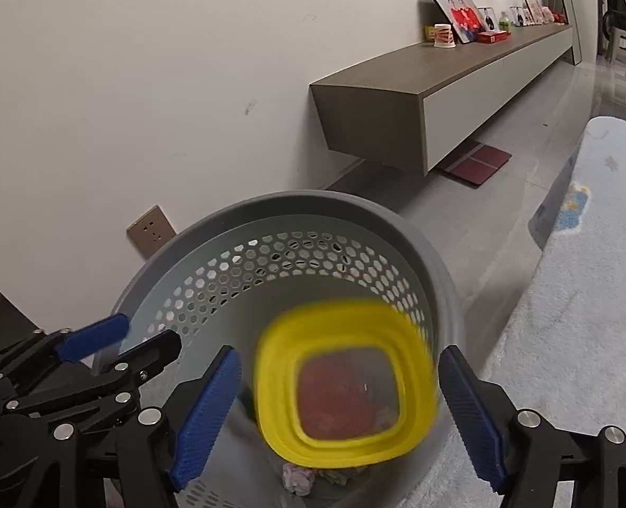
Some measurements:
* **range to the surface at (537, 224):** 477 mm.
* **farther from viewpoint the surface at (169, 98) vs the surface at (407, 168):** The surface at (407, 168).
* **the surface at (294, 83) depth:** 729 mm.
